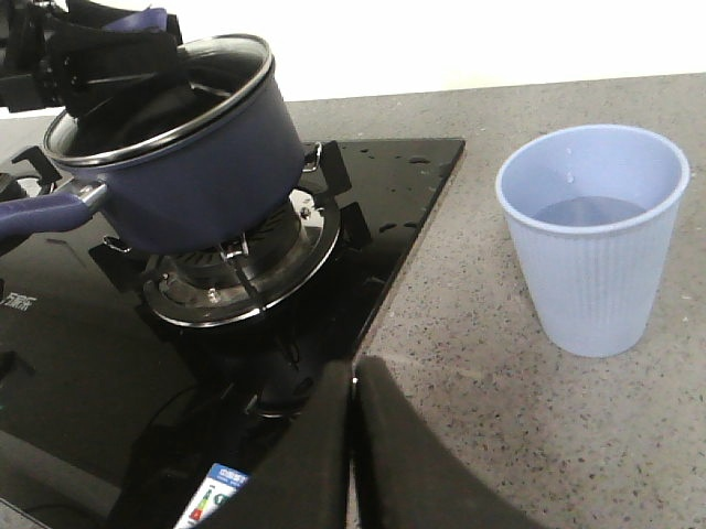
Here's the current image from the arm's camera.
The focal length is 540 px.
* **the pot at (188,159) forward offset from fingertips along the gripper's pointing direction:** 9.4 in
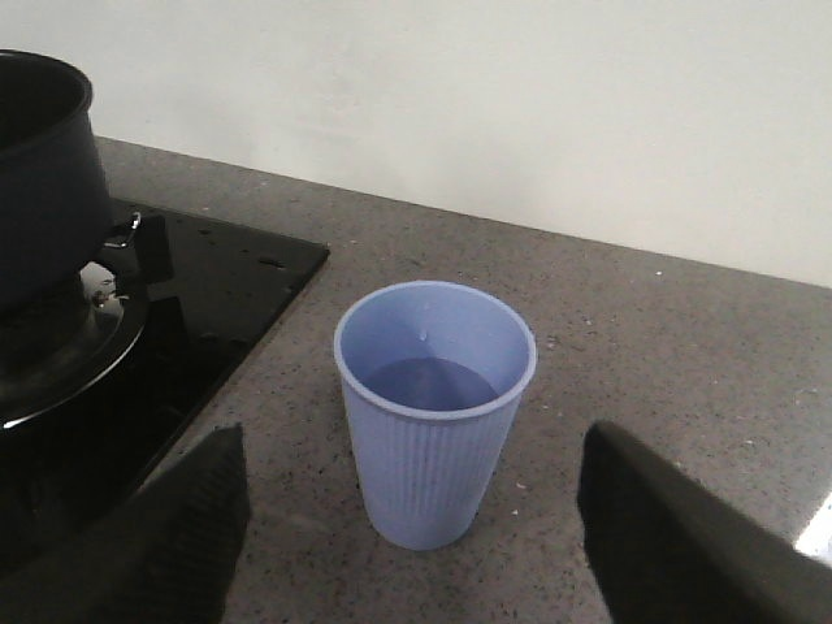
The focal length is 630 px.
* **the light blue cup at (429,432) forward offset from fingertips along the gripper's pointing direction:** 4.0 in
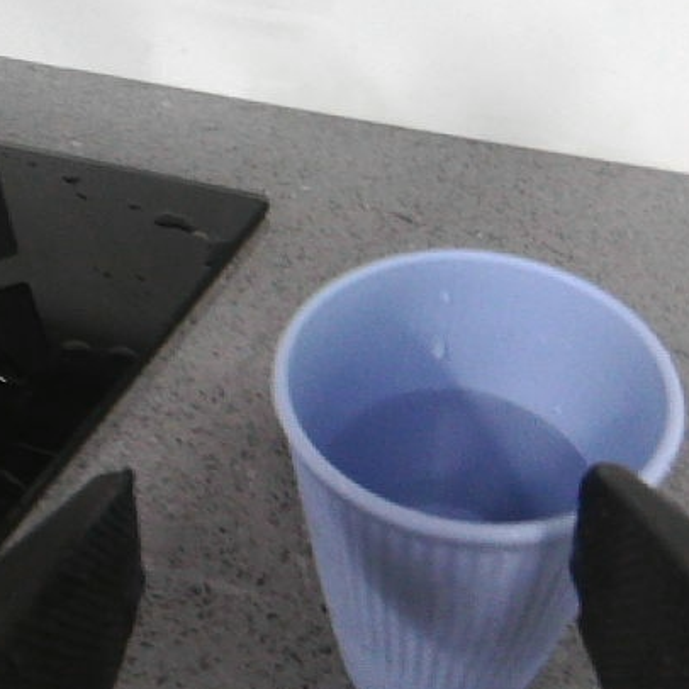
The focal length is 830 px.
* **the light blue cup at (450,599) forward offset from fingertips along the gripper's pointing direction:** 1.2 in
